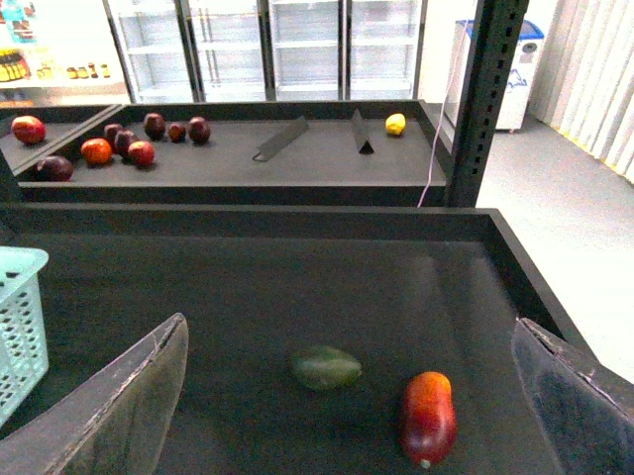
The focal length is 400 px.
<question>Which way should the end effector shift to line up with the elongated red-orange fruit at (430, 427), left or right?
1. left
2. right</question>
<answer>2. right</answer>
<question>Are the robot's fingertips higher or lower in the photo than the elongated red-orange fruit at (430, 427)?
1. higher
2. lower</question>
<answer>1. higher</answer>
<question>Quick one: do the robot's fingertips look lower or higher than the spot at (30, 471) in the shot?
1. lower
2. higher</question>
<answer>2. higher</answer>
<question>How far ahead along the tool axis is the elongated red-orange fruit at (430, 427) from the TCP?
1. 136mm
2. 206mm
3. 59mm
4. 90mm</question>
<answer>2. 206mm</answer>
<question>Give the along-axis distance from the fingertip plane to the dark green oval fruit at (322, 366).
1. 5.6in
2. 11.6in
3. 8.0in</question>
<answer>2. 11.6in</answer>
